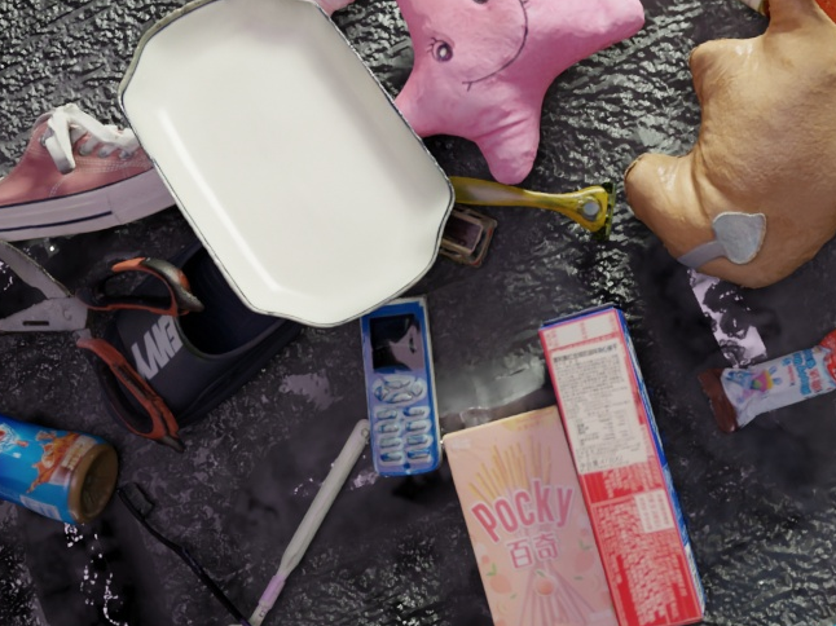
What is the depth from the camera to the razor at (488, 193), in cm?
82.1
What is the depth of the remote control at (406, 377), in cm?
84.0
